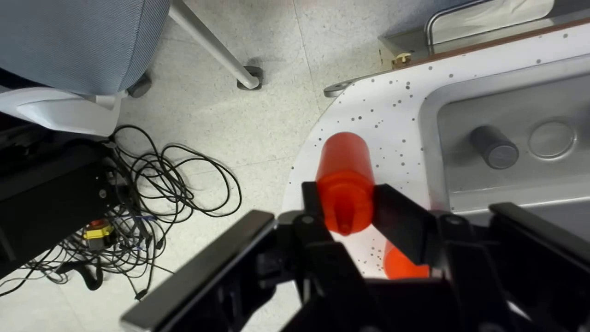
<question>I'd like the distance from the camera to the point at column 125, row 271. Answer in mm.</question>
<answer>1320 mm</answer>
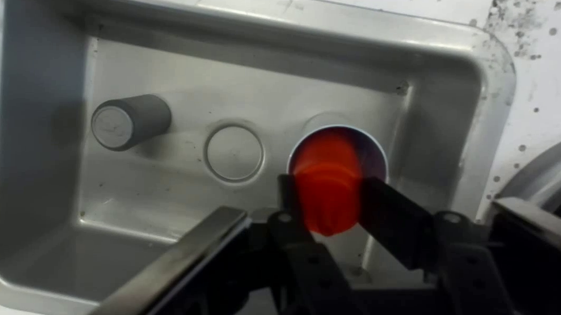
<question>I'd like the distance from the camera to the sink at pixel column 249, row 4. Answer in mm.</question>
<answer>175 mm</answer>
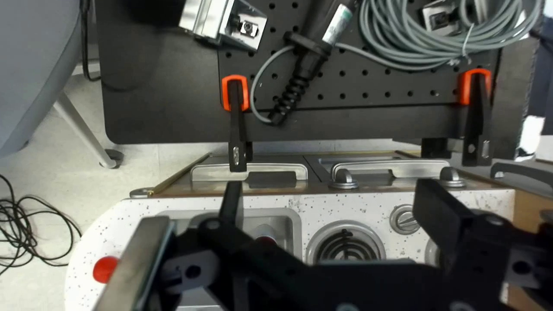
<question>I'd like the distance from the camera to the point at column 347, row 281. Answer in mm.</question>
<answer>83 mm</answer>
